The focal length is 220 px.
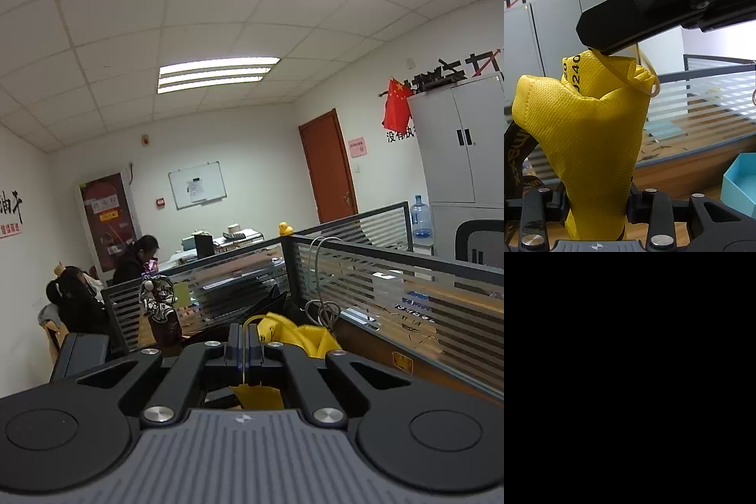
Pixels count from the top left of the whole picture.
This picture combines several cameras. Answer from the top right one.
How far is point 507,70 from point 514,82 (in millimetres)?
156

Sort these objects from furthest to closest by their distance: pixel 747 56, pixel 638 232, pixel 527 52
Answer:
pixel 527 52, pixel 747 56, pixel 638 232

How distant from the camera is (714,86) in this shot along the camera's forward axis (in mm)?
589

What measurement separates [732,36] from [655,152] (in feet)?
3.741

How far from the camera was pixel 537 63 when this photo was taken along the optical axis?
1.976 meters

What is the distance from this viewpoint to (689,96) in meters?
0.583

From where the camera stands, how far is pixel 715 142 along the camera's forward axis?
63.2 cm

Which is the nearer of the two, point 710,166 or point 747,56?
point 710,166

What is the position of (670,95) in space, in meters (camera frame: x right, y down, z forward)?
(0.108, -0.079, 0.569)

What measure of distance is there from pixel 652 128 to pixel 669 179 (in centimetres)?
15.4

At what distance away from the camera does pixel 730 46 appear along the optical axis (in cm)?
129.4

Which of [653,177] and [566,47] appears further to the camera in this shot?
[566,47]

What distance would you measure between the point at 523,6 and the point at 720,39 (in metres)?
1.811

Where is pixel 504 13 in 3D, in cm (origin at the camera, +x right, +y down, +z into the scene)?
(-122.1, -115.3, 173.2)

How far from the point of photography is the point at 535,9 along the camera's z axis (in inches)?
70.71

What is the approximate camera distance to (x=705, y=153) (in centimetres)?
60.8

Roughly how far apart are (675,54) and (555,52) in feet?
4.009

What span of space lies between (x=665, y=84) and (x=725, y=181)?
310 mm

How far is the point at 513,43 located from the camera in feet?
6.094

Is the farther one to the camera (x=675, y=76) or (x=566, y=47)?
(x=566, y=47)

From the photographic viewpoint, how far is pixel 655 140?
1.967 feet

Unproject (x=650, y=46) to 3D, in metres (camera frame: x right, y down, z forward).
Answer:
(0.190, -0.674, 1.775)

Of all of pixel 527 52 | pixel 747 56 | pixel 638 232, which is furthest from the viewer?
pixel 527 52
